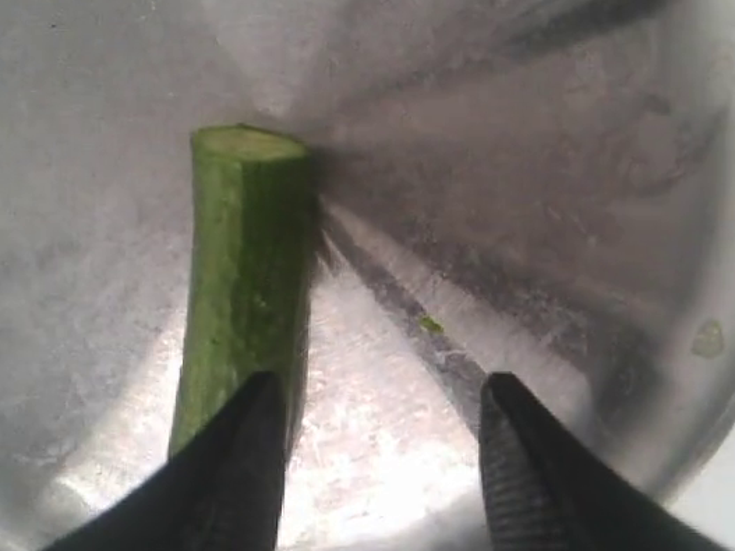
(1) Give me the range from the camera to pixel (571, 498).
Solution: 3.1 inches
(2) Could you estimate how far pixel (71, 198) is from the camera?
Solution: 6.4 inches
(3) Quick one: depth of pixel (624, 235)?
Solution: 6.2 inches
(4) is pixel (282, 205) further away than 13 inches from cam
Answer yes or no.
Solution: no
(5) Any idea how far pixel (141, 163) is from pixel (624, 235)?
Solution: 4.4 inches
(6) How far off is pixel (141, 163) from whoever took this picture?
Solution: 6.3 inches
